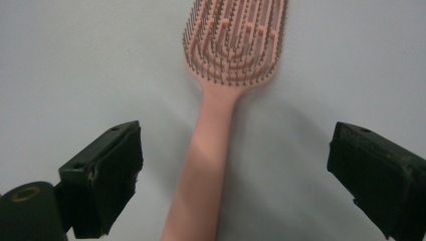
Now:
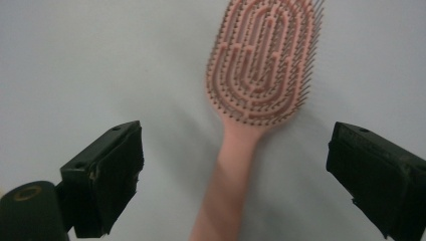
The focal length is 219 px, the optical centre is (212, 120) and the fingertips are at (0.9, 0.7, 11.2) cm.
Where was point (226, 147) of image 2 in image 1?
[205, 108]
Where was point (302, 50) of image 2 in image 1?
[276, 19]
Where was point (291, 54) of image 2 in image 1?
[266, 23]
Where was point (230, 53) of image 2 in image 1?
[207, 27]
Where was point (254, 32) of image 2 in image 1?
[228, 6]
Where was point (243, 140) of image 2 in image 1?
[222, 99]
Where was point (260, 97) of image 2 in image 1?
[237, 62]
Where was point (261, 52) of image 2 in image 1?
[236, 24]
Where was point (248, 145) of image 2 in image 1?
[227, 104]
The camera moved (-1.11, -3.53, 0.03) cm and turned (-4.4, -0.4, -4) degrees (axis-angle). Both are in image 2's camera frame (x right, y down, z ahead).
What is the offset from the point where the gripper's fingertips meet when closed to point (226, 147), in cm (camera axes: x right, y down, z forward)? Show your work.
Match in image 1: (205, 108)
Lens distortion: small
Without the rotation = (205, 108) rotated by (4.4, 0.4, 4) degrees = (208, 91)
Parallax in y = 91 - 147 = -56 px
Pixels from centre = 91 - 120 = -29 px
Depth = (focal length * move down - pixels from centre * move ahead) / parallax = (219 * (-3.53) - (-29) * 0.03) / (-56) = (-773.07 - (-0.87)) / (-56) = -772.2 / (-56) = 13.8 cm
Right of the camera = (x - centre x) * depth / focal length = (226 - 212) * 13.8 / 219 = 0.9 cm
Down from the camera = (y - centre y) * depth / focal length = (147 - 120) * 13.8 / 219 = 1.7 cm
Offset = (right, down, depth) - fingertips = (0.9, 1.7, 13.8) - (0.9, 0.7, 11.2) = (0.0, 1.0, 2.6) cm
Is that point where the fingertips would close? no
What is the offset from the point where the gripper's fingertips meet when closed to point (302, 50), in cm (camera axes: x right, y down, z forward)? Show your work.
Match in image 1: (276, 19)
Lens distortion: small
Without the rotation = (276, 19) rotated by (4.4, 0.4, 4) degrees = (288, 3)
Parallax in y = 3 - 50 = -47 px
Pixels from centre = 3 - 120 = -117 px
Depth = (focal length * move down - pixels from centre * move ahead) / parallax = (219 * (-3.53) - (-117) * 0.03) / (-47) = (-773.07 - (-3.51)) / (-47) = -769.56 / (-47) = 16.4 cm
Right of the camera = (x - centre x) * depth / focal length = (302 - 212) * 16.4 / 219 = 6.7 cm
Down from the camera = (y - centre y) * depth / focal length = (50 - 120) * 16.4 / 219 = -5.2 cm
Offset = (right, down, depth) - fingertips = (6.7, -5.2, 16.4) - (0.9, 0.7, 11.2) = (5.8, -5.9, 5.2) cm
Is that point where the fingertips would close? no
